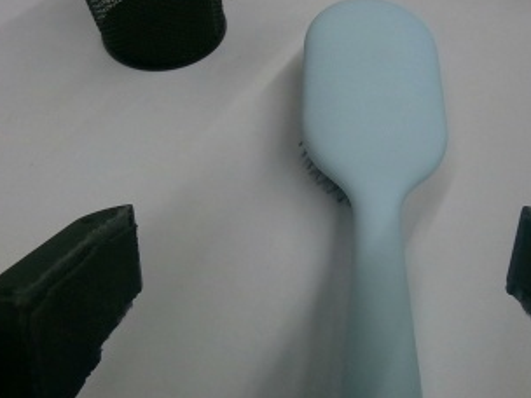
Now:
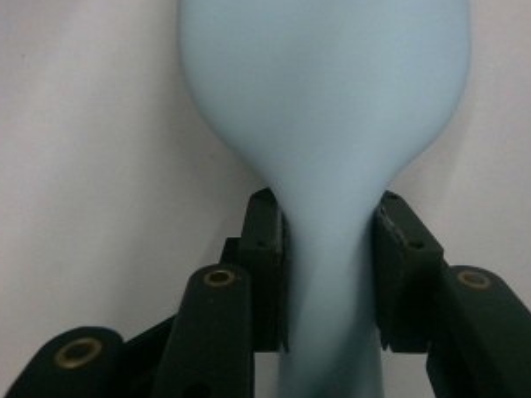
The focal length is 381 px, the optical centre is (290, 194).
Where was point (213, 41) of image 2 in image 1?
[338, 111]
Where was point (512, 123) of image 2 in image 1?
[487, 195]
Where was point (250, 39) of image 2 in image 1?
[357, 113]
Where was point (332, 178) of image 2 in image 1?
[389, 184]
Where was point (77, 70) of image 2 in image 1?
[233, 124]
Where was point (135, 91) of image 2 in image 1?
[266, 141]
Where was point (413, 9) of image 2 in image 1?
[435, 115]
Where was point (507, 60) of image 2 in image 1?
[484, 162]
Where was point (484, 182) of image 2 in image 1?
[470, 224]
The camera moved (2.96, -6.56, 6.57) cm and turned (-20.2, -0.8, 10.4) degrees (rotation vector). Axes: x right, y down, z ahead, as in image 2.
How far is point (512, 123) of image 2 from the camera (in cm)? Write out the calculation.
In image 1: (487, 195)
Lens distortion: small
Corrected for the turn = (487, 195) rotated by (20.2, 0.8, -10.4) degrees = (494, 14)
Disparity in y = 14 - 123 = -109 px
Pixels from centre = 14 - 194 = -180 px
Depth = (focal length * move down - pixels from centre * move ahead) / disparity = (381 * (-6.56) - (-180) * 6.57) / (-109) = (-2499.36 - (-1182.6)) / (-109) = -1316.76 / (-109) = 12.1 cm
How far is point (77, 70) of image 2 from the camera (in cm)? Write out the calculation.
In image 1: (233, 124)
Lens distortion: small
Corrected for the turn = (233, 124) rotated by (20.2, 0.8, -10.4) degrees = (204, -17)
Disparity in x = 204 - 77 = 127 px
Pixels from centre = 204 - 290 = -86 px
Depth = (focal length * move right - pixels from centre * move ahead) / disparity = (381 * 2.96 - (-86) * 6.57) / 127 = (1127.76 - (-565.02)) / 127 = 1692.78 / 127 = 13.3 cm
